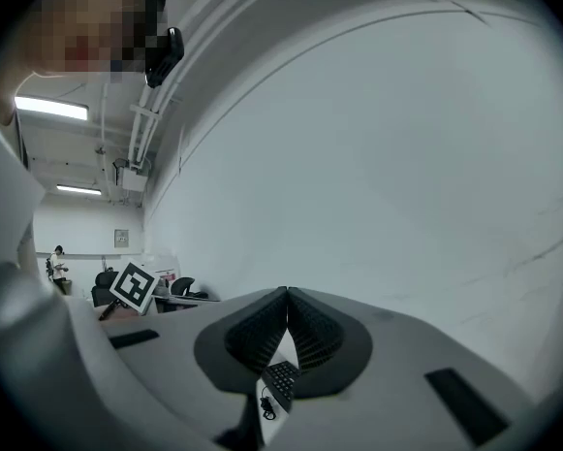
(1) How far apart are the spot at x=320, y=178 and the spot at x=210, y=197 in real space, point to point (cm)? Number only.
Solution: 63
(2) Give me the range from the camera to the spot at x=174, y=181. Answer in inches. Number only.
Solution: 50
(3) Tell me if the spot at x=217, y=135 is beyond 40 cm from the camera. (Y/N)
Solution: Y.
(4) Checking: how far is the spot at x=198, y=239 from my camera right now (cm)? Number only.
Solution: 86
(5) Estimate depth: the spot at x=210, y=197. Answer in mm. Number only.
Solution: 777
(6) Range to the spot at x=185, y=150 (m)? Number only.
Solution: 1.15
